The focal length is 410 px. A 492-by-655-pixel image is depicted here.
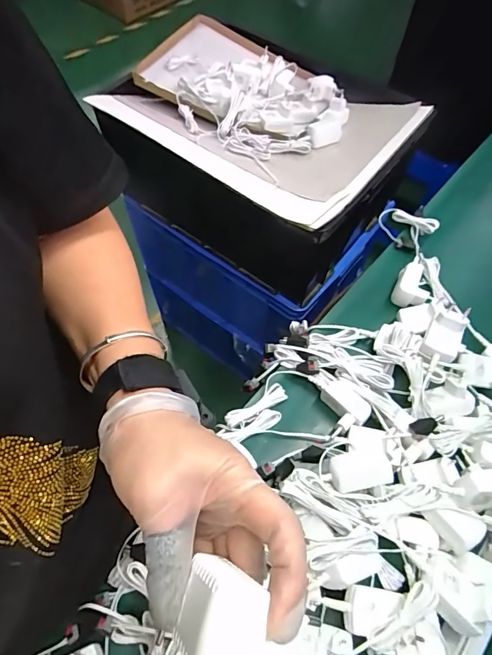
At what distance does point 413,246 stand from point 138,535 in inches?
22.30

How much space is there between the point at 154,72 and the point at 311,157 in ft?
1.278

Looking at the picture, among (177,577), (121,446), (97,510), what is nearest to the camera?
(177,577)

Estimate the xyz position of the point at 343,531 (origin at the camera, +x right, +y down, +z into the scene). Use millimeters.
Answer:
(97, 203, 404)

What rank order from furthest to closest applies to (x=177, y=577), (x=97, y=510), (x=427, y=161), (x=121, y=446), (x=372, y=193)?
(x=427, y=161) → (x=372, y=193) → (x=97, y=510) → (x=121, y=446) → (x=177, y=577)

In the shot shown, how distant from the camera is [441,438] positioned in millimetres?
453

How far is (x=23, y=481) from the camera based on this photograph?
0.223 metres

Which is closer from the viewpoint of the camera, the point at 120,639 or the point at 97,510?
the point at 120,639

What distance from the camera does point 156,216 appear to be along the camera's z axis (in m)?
0.953

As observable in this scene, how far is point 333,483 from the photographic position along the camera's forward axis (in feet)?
1.378

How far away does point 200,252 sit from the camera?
3.034 ft

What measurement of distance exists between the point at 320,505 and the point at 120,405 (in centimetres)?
26.3

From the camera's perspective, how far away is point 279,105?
30.86 inches

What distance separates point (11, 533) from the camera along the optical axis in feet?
0.757

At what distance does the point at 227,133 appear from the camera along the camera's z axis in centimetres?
76.8

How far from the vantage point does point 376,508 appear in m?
0.408

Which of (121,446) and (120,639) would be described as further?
(120,639)

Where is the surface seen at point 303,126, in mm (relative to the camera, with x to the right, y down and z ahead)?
(110, -382, 771)

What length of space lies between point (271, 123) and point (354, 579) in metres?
0.730

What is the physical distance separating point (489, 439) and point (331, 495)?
203 mm

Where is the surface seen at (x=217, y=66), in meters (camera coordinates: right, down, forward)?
(-0.058, -0.529, 0.822)

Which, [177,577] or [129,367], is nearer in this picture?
[177,577]

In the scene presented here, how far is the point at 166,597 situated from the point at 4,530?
0.103 m
